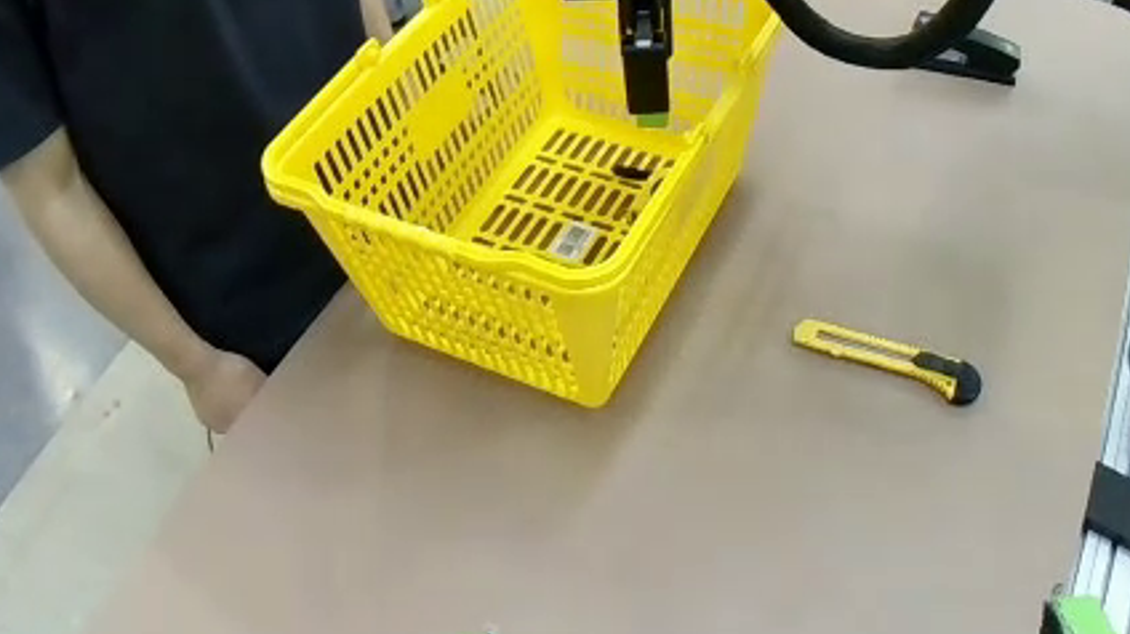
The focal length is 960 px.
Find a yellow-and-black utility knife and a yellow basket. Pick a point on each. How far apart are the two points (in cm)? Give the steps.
Yellow-and-black utility knife: pixel (944, 374), depth: about 69.5 cm
Yellow basket: pixel (606, 201), depth: about 79.9 cm
Gap in the image plane: about 29.5 cm
Depth gap = 79.9 - 69.5 = 10.4 cm
Straight-line distance = sqrt(gap in the image plane^2 + depth gap^2) = sqrt(29.5^2 + 10.4^2) = 31.3 cm
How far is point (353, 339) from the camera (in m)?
0.712
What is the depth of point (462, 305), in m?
0.600
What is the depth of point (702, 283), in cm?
75.6
